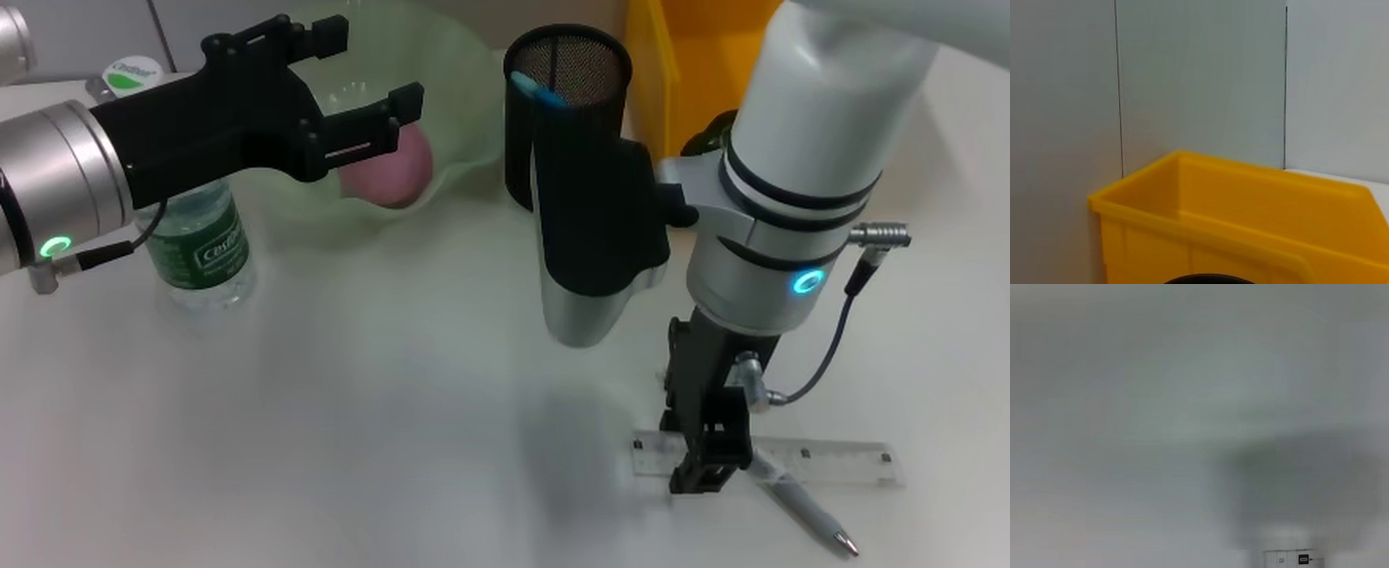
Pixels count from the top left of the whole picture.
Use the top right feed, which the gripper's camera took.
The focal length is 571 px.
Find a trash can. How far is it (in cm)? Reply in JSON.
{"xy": [1251, 220], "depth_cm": 52.6}
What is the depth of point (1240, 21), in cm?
67.8
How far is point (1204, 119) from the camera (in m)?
0.624
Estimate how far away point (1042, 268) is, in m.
0.424
